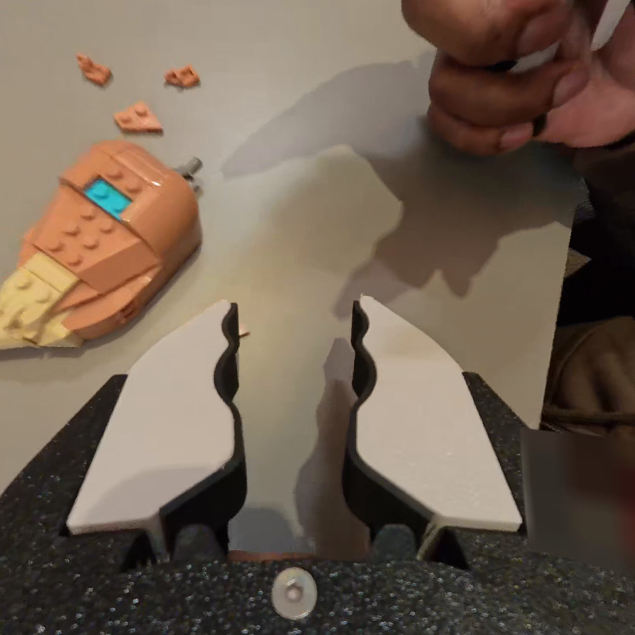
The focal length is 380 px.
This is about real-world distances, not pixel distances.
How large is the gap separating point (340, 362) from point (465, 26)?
0.129 m

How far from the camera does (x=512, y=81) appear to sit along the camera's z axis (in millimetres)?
154

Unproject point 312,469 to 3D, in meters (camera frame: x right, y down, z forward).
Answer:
(-0.003, 0.063, 0.155)

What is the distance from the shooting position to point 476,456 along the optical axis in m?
0.073

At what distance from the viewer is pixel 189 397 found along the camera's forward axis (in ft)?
0.276

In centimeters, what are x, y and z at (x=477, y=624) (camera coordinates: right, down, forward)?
(1.9, 3.7, 4.7)

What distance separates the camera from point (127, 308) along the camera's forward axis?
14.3 cm

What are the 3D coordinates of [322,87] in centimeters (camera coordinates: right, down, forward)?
(0.2, -12.2, 20.9)

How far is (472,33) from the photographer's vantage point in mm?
136

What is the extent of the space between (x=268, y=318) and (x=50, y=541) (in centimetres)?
11.9

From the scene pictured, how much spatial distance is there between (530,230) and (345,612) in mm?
217

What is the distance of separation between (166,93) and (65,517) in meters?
0.192

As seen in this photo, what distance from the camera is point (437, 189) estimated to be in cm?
20.8

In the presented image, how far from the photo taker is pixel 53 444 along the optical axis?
0.071 m

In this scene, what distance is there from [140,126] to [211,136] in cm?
3.2

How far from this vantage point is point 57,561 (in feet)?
0.176

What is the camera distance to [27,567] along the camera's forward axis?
5.3 cm
